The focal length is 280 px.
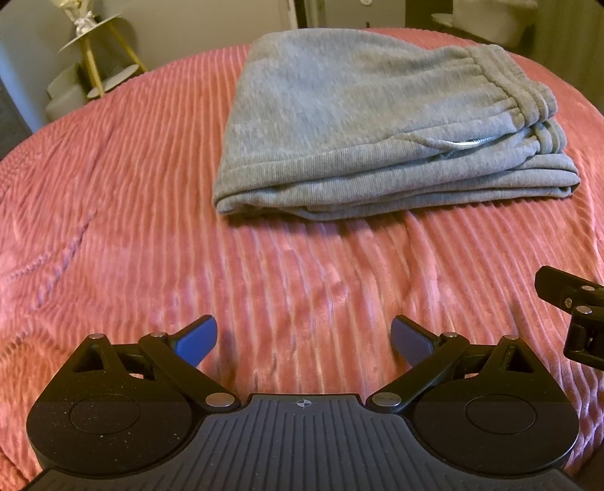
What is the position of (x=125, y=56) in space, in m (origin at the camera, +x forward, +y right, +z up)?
(1.340, -1.289, 1.398)

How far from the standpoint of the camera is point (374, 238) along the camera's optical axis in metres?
0.21

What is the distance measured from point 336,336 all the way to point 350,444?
12.7 centimetres

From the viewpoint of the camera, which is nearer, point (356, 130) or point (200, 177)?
point (356, 130)

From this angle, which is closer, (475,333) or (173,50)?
(475,333)

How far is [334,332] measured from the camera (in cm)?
17.5

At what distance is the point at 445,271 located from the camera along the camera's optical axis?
0.619ft

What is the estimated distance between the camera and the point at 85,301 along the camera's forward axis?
0.669 feet

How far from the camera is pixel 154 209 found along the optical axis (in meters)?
0.24

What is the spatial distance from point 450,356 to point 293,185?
14.2 cm

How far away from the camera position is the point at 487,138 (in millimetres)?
181

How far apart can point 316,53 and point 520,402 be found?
0.33 meters

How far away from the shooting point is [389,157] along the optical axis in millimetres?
172

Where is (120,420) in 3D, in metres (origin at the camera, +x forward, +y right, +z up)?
(0.046, -0.043, -0.038)

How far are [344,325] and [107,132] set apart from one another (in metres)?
0.46

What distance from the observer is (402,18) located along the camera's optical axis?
1.05 meters

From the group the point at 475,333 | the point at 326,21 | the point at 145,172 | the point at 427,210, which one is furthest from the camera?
the point at 326,21
